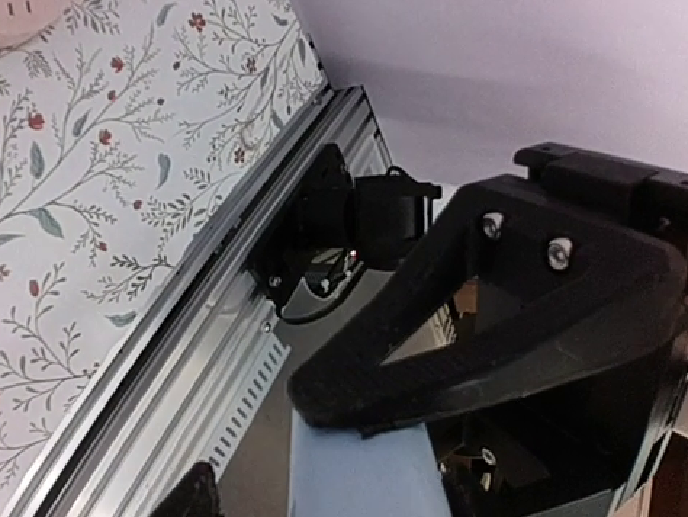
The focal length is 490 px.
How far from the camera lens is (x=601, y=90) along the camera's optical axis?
0.503m

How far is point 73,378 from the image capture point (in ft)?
0.992

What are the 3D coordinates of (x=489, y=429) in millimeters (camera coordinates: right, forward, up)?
(44, 140, -52)

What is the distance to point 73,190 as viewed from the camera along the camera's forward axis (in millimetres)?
301

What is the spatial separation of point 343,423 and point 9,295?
275mm

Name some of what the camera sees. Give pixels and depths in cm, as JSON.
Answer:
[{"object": "cube", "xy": [369, 494], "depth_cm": 7.3}]

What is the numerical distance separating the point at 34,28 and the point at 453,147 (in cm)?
55.1

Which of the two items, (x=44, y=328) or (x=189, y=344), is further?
(x=189, y=344)

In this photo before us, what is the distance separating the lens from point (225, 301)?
0.435m

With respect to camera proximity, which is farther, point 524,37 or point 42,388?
point 524,37

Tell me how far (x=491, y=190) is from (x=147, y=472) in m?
0.361

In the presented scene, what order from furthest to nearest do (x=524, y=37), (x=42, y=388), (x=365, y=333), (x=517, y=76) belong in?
1. (x=517, y=76)
2. (x=524, y=37)
3. (x=42, y=388)
4. (x=365, y=333)

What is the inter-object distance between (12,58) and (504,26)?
0.478 meters

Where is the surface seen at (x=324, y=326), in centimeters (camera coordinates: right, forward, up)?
(-2.3, 57.3, -7.9)

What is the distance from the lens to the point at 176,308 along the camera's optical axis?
15.27 inches

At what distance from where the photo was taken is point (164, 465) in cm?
37.0

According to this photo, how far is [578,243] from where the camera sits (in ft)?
0.320

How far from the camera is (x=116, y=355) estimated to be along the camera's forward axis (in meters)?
0.335
